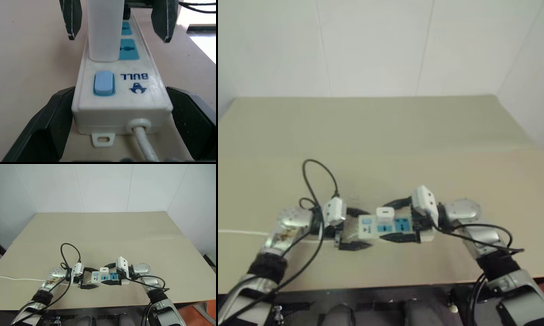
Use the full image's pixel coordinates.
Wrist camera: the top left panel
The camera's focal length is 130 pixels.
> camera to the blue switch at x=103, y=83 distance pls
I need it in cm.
About 9 cm
